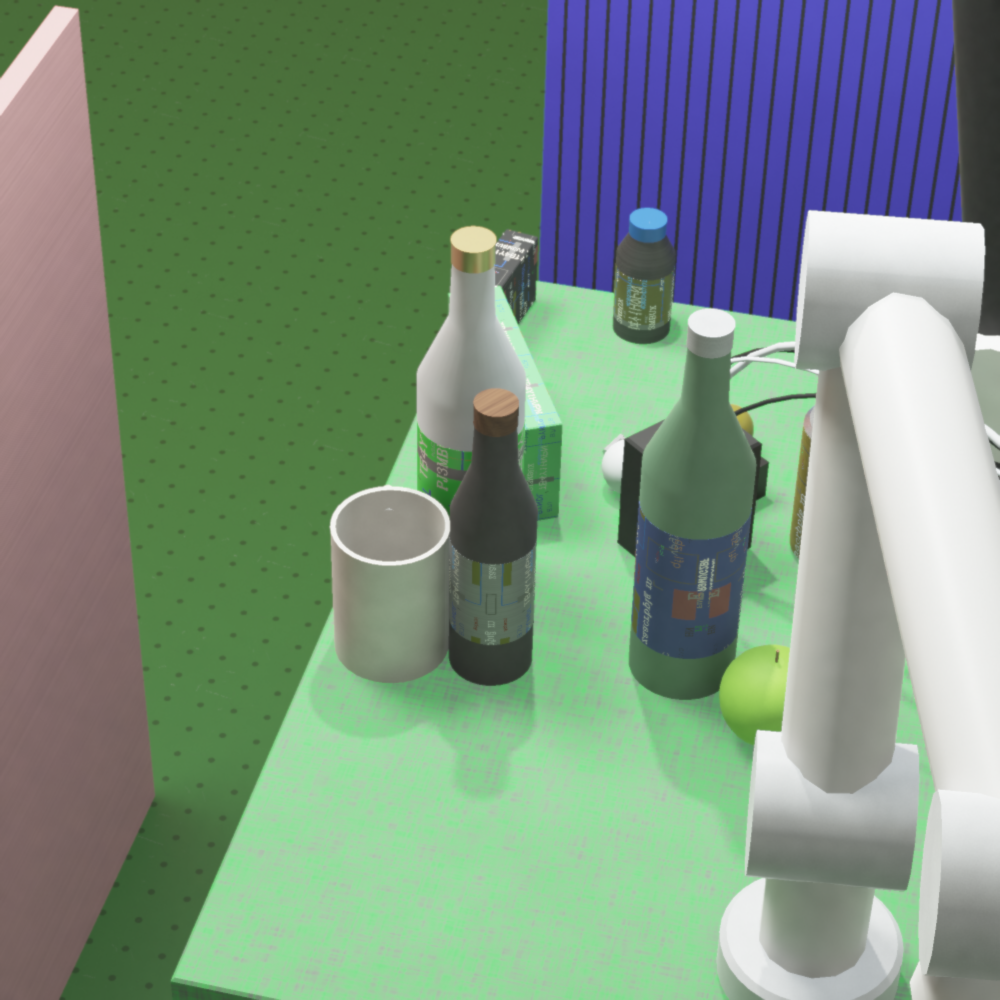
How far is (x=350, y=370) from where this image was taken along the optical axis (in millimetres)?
3342

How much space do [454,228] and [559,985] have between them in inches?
81.75

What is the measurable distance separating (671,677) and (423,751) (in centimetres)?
18.1

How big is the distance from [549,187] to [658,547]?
0.83 metres

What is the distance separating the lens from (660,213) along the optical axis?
6.871 feet

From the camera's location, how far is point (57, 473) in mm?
2300

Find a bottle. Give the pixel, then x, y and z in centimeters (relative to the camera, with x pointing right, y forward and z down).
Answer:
(644, 280), at (11.7, 209.9, -17.7)

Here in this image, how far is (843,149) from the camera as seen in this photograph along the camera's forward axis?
94.64 inches

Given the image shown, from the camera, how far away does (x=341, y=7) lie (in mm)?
4044

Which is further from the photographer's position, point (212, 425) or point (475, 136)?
point (475, 136)

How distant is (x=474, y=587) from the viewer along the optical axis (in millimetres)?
1776

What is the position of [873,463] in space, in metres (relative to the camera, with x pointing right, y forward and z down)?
(0.195, 1.356, -0.019)

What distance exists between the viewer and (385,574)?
1.77m

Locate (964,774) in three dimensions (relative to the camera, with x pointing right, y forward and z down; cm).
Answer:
(22.0, 122.9, 13.0)

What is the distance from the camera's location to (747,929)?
1623 mm

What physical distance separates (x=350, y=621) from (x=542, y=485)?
215mm

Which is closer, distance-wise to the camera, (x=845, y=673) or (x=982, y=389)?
(x=845, y=673)

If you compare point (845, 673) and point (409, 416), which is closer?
point (845, 673)
